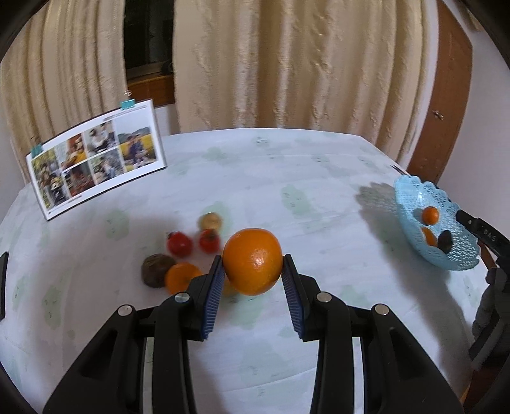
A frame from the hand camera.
Input: Panning a tight window horizontally from the dark brown fruit at (156, 265) toward the large orange at (252, 253): is that a pan to the left or right? Format: JSON
Output: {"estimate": "right"}
Input: Reading the scene right to left like a line of text, which comes first, the dark brown fruit at (156, 265) or the large orange at (252, 253)? Format: JSON
Output: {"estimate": "the large orange"}
Input: Would the large orange at (252, 253) take up more of the picture if it were relocated to the dark brown fruit at (156, 265)'s position? Format: JSON
Output: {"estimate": "no"}
Input: Does the part of the light blue lattice basket at (413, 196) lie within pixel columns width / 2 to width? Format: JSON
Output: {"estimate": "yes"}
